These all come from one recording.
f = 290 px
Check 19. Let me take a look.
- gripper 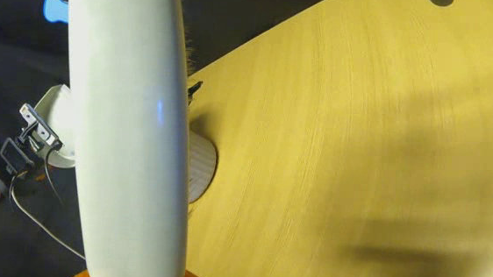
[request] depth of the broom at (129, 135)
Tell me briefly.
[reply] 7.1 cm.
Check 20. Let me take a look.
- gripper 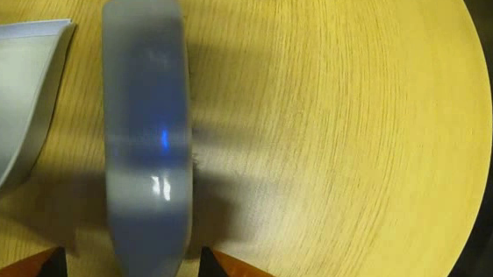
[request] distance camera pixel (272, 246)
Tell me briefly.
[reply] Looks like 15.0 cm.
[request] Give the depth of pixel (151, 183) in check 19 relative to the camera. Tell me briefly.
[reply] Depth: 7.5 cm.
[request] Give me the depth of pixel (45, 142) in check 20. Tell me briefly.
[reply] Around 12.3 cm.
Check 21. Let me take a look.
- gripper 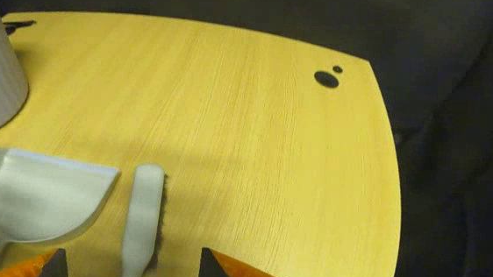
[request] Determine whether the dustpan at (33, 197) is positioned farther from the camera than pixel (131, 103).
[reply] no
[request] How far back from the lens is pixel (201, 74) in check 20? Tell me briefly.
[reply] I'd estimate 14.1 cm.
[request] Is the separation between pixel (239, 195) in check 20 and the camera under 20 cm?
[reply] yes
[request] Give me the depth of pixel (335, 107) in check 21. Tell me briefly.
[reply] It's about 51.0 cm away.
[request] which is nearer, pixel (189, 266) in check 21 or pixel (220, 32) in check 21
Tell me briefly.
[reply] Pixel (189, 266) in check 21.
